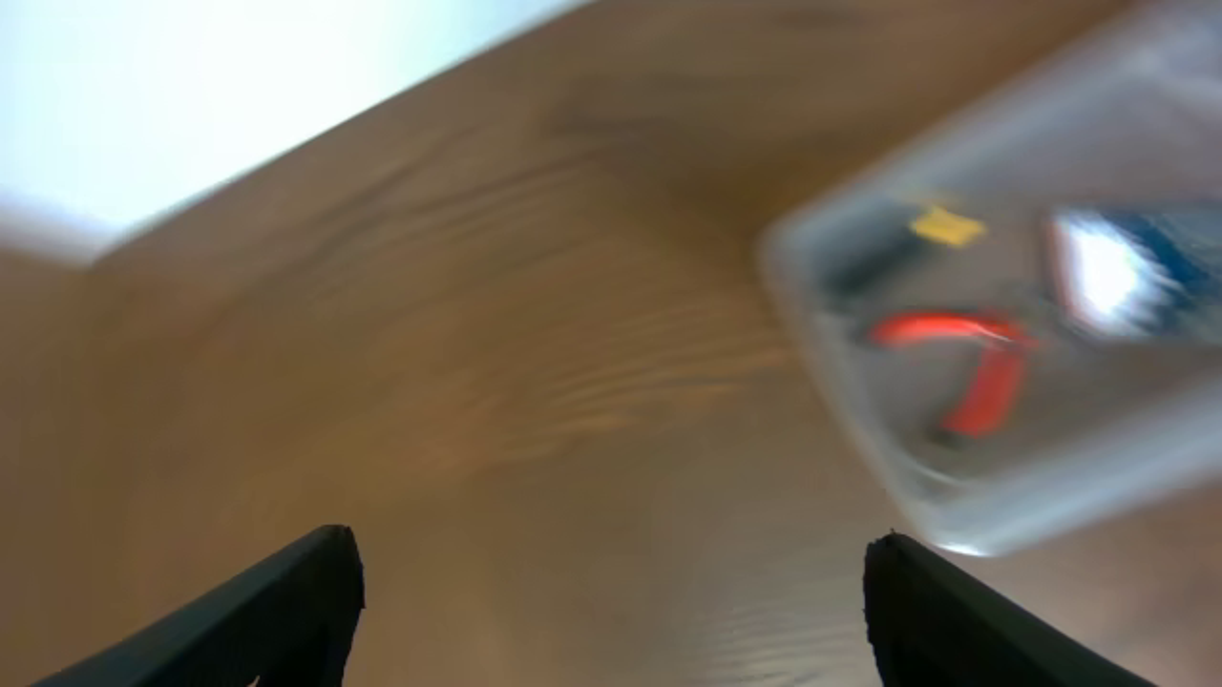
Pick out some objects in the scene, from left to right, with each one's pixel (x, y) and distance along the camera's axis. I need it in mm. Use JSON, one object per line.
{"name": "red plier", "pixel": [993, 388], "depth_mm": 374}
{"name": "gray plastic bin", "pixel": [1133, 113], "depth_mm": 377}

